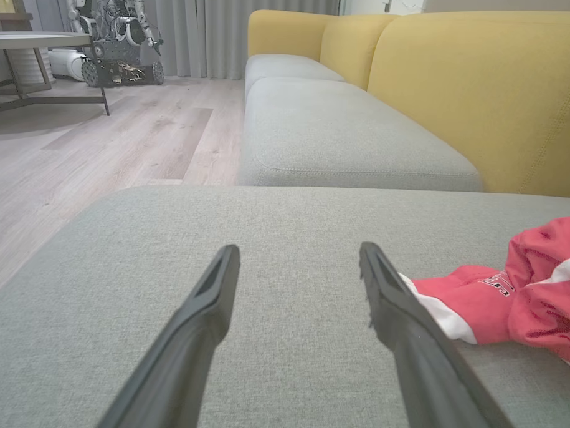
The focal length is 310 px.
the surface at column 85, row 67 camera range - 2.7m.
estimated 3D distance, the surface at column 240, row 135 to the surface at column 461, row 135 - 1.3m.
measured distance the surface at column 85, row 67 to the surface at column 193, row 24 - 1.2m.
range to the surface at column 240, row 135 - 1.9m.
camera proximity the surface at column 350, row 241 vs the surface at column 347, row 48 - The surface at column 350, row 241.
